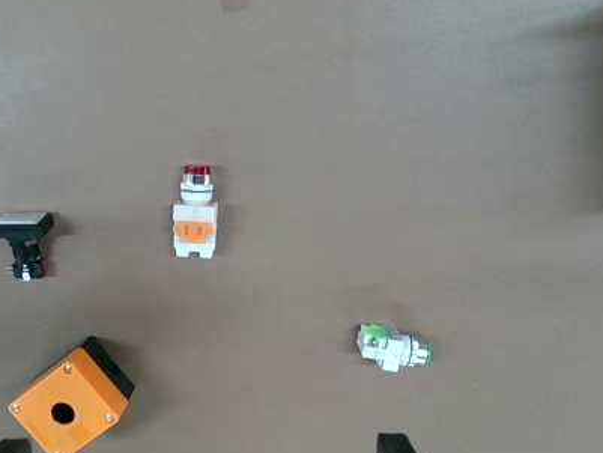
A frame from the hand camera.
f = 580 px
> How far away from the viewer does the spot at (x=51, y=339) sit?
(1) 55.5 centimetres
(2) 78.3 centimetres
(1)
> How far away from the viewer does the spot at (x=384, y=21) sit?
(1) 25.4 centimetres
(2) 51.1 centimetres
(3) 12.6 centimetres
(2)
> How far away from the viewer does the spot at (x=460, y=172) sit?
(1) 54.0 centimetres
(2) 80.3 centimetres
(1)
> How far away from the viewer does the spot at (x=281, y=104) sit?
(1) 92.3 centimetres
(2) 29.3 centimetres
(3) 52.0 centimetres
(3)
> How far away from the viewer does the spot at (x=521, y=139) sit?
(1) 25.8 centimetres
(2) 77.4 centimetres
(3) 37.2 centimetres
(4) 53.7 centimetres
(4)
